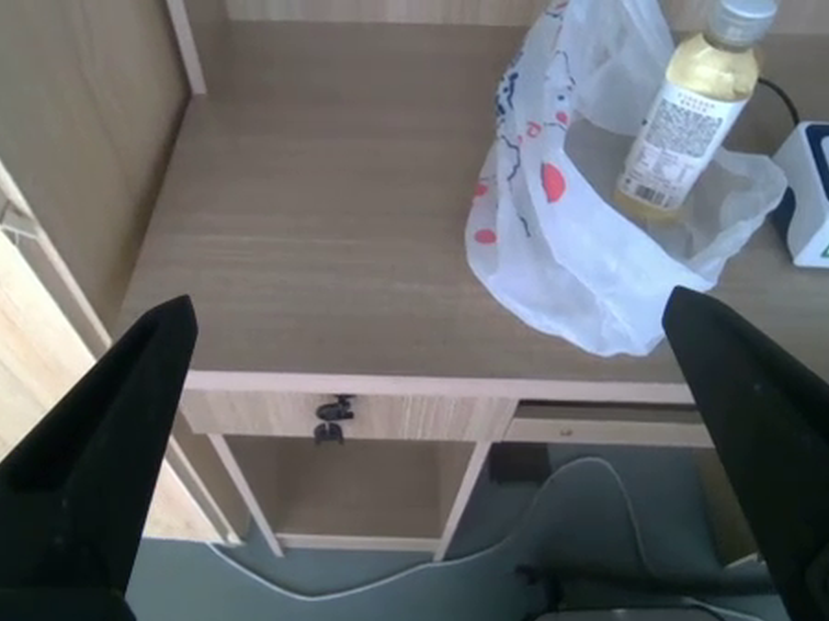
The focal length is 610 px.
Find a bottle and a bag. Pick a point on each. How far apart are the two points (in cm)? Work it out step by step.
Bottle: pixel (712, 72), depth ~ 42.4 cm
Bag: pixel (585, 272), depth ~ 42.1 cm
Offset across the image ~ 17.0 cm
Depth offset = 42.4 - 42.1 = 0.3 cm
Straight-line distance = sqrt(offset across the image**2 + depth offset**2) = sqrt(17.0**2 + 0.3**2) = 17.0 cm
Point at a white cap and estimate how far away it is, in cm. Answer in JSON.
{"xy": [732, 33], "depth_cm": 40.5}
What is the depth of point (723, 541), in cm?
104.7
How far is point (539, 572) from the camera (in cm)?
104.0
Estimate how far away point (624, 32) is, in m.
0.56
